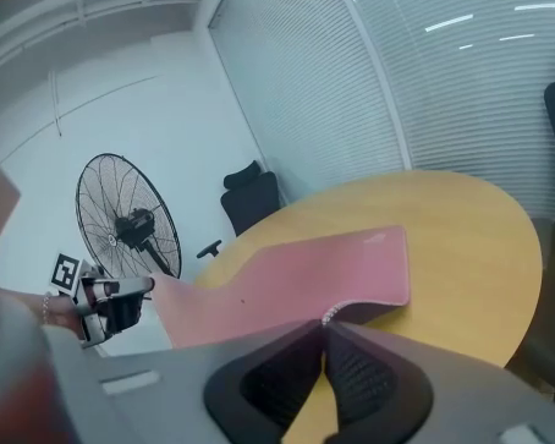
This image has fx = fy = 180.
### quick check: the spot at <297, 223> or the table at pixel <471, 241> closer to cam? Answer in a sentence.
I'd say the table at pixel <471, 241>.

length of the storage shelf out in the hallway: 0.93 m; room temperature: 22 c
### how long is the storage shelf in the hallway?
the storage shelf in the hallway is 0.93 m long.

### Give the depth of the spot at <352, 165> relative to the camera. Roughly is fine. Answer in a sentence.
It's 91 cm away.

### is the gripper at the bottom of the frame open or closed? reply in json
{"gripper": "closed"}

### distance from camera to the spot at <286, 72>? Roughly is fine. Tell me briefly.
Roughly 92 cm.

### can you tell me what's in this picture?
a wrist or gripper camera view of a rounded yellowish table with a pink sheet of material on it, with a black fan, a dark office chair and glass panels with blinds behind.

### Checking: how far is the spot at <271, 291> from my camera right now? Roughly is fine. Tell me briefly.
Depth: 37 cm.

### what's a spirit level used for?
it's used to check whether a surface is perfectly horizontal or vertical.

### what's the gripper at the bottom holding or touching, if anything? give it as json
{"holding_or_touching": "the edge of a pink sheet of material"}

